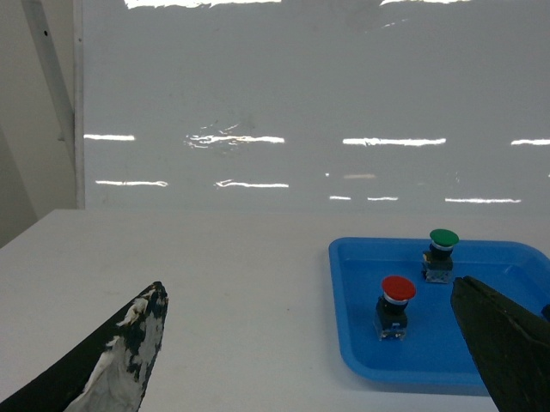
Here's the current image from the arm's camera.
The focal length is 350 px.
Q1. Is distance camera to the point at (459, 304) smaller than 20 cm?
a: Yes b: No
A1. a

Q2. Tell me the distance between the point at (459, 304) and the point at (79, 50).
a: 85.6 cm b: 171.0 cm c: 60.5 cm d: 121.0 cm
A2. a

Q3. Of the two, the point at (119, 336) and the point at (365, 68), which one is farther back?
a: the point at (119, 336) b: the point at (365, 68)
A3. b

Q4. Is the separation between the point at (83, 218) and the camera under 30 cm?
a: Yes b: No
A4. b

